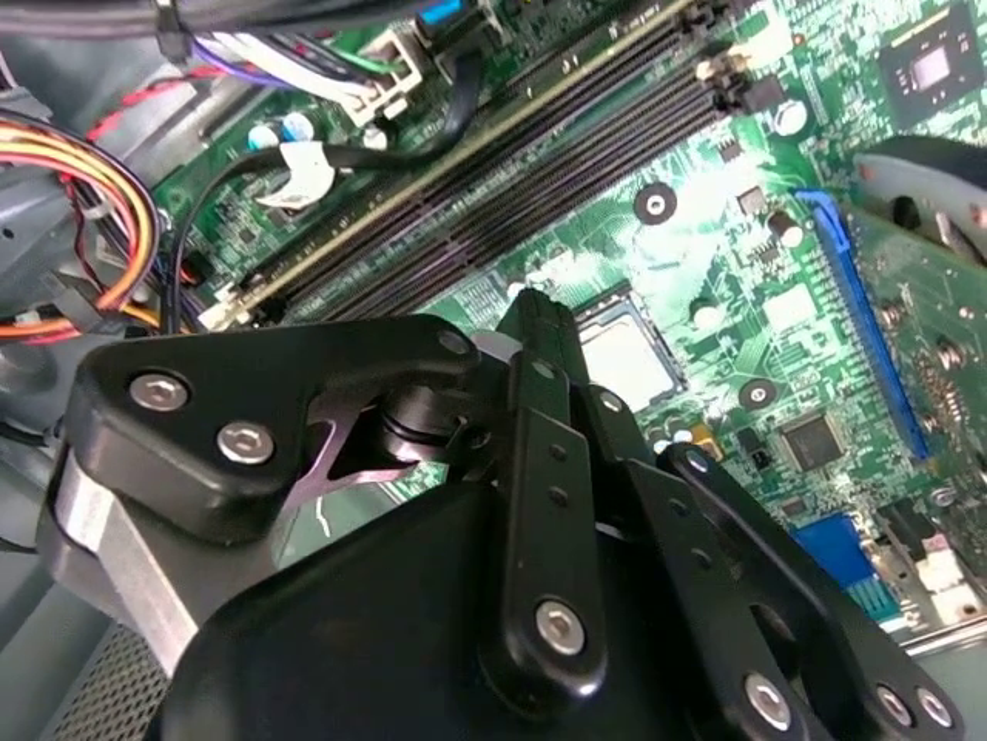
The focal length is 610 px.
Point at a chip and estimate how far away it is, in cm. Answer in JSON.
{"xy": [810, 439], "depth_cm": 20.7}
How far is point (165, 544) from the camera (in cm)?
6.9
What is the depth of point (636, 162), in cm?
16.0
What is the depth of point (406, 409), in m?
0.109
